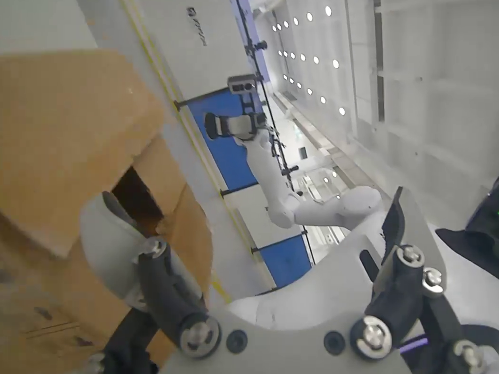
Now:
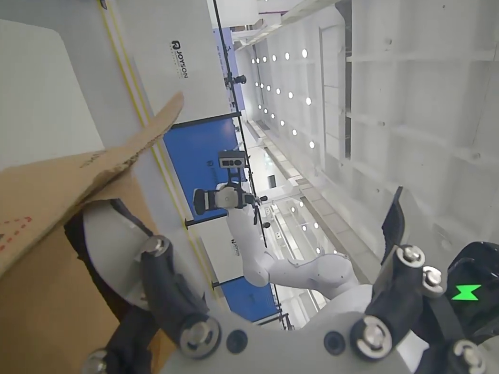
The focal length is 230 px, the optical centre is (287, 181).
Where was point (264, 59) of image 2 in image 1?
[286, 24]
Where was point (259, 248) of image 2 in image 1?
[283, 189]
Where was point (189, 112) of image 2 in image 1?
[212, 81]
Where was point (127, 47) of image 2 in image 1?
[146, 22]
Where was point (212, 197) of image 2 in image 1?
[225, 123]
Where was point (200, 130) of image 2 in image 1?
[225, 100]
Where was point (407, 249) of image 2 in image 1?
on the gripper
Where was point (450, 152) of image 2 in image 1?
[498, 103]
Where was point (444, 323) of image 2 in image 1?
on the gripper
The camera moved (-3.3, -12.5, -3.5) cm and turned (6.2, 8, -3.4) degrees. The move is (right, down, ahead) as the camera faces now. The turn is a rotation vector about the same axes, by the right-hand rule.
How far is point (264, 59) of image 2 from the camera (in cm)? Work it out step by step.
Same point in image 1: (286, 24)
Lens distortion: small
Corrected for the turn = (286, 24) rotated by (-6.2, -8, 3.4) degrees = (263, 56)
Parallax in y = 56 − 59 = -3 px, too small to triangulate
Estimated depth ≈ 759.4 cm
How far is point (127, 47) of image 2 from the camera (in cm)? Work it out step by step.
Same point in image 1: (146, 22)
Lens distortion: too large to triangulate
Estimated depth ≈ 231.5 cm
